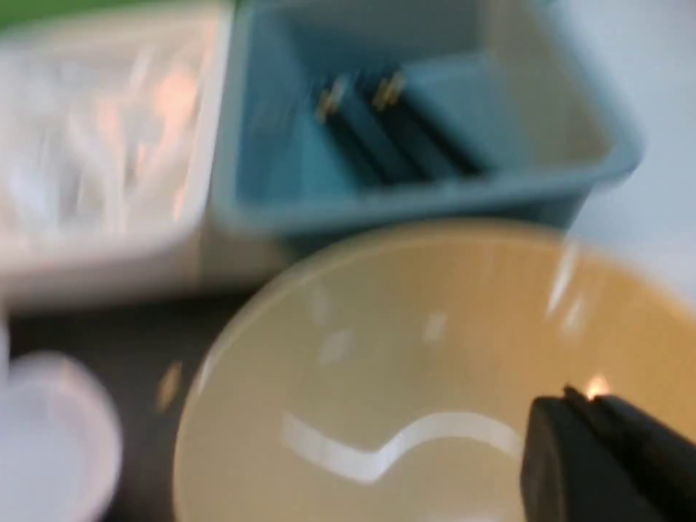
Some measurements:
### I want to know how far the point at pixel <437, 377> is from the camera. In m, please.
It's about 0.337 m away.

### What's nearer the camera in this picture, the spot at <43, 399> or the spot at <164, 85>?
Should be the spot at <43, 399>.

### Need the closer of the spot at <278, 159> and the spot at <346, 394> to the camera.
The closer one is the spot at <346, 394>.

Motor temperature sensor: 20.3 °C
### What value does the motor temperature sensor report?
20.3 °C

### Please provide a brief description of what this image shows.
The image is a blurry close-up of a large, round, yellowish-beige object with a wavy pale mark on it, with a blue bin holding dark slender items and a white container behind it.

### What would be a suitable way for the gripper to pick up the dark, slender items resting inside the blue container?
Grasp them gently around the middle.

